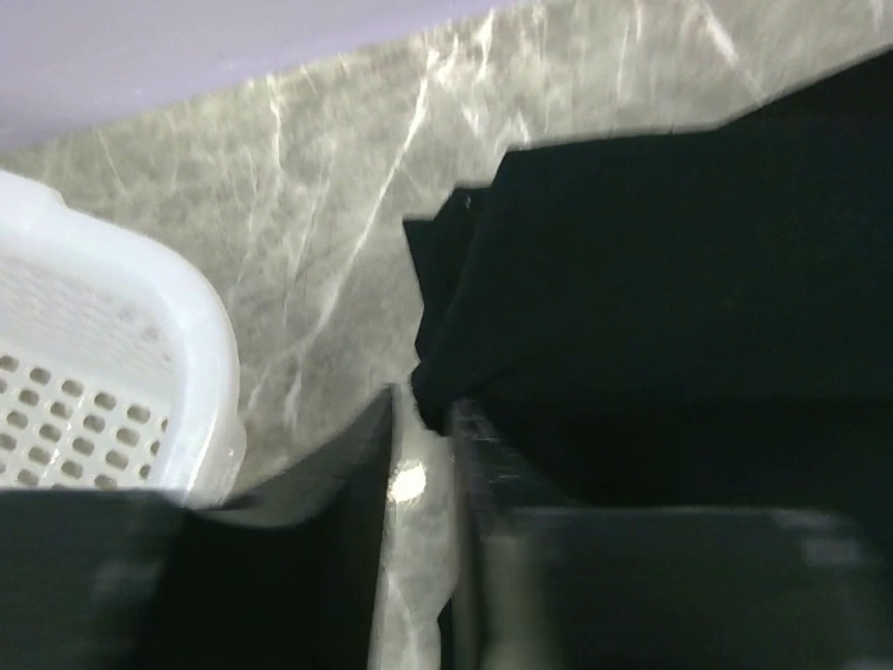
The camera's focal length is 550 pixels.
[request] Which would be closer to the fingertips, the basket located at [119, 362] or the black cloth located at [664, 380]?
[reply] the black cloth
